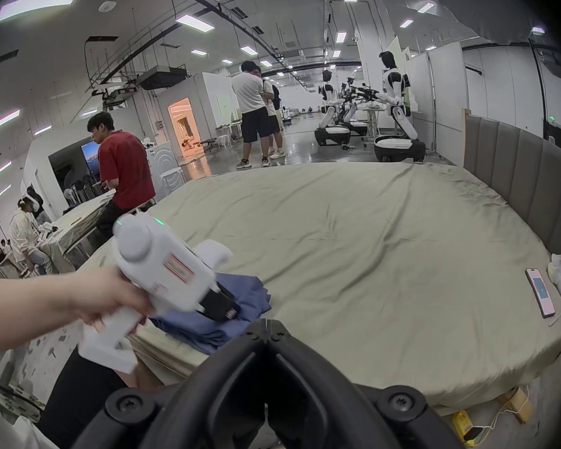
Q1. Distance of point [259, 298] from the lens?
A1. 14 inches

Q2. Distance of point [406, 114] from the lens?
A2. 81 inches

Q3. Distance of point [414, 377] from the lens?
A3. 8 inches

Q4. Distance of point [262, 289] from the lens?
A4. 15 inches

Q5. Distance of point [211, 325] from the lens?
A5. 11 inches

